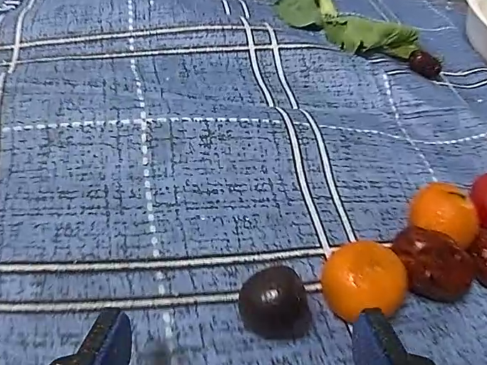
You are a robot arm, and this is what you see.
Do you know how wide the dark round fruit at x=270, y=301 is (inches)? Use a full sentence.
The physical width of the dark round fruit at x=270, y=301 comes out to 0.9 inches.
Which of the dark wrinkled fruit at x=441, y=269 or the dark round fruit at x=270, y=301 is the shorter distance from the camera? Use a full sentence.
Between the dark wrinkled fruit at x=441, y=269 and the dark round fruit at x=270, y=301, the one closer to the camera is the dark round fruit.
